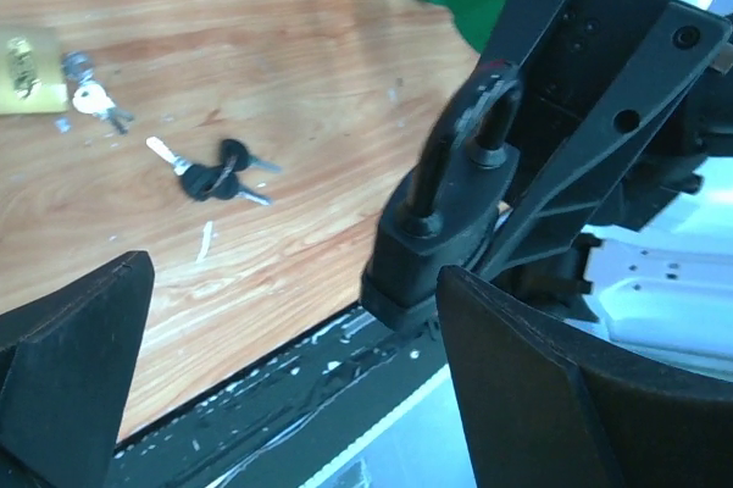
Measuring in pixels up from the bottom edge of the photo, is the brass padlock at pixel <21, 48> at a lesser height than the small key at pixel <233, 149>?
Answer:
No.
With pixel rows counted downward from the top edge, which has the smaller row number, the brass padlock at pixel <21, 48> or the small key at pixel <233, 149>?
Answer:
The brass padlock.
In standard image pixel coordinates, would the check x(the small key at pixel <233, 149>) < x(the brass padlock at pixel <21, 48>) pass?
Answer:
No.
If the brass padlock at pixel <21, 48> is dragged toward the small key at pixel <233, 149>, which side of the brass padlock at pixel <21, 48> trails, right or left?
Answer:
Left.
